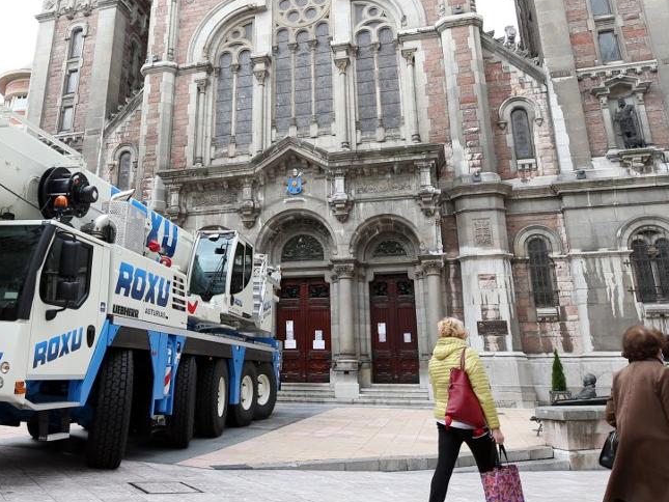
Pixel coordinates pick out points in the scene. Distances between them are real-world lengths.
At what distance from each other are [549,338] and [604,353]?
135 centimetres

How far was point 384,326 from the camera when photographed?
19292 mm

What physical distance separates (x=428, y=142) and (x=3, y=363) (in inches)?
646

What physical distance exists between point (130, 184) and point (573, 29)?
16.3 metres

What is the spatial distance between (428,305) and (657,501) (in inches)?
564

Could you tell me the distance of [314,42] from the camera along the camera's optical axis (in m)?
21.8

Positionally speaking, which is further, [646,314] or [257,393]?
[646,314]

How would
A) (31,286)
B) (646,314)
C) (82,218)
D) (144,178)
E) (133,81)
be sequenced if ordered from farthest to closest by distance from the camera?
1. (133,81)
2. (144,178)
3. (646,314)
4. (82,218)
5. (31,286)

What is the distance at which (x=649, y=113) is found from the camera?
19644 mm

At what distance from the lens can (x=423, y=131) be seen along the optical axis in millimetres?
20178

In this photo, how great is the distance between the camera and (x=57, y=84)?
23679 mm

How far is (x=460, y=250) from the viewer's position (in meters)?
18.8

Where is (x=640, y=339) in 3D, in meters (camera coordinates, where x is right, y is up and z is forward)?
(1.91, -0.54, 4.24)

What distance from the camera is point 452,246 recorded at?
18986 mm

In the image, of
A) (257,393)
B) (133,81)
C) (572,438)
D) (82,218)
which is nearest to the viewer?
(82,218)

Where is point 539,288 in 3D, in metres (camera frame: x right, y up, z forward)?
(5.80, -1.02, 18.70)

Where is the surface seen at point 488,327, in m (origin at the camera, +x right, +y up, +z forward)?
(4.14, -2.06, 17.88)

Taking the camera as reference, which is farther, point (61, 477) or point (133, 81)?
point (133, 81)

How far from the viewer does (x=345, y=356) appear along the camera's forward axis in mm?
18341

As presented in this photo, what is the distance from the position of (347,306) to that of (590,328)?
6.64 meters

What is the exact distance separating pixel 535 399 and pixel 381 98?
10.5m

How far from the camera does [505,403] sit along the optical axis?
1733cm

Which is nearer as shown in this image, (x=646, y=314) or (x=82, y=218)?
(x=82, y=218)
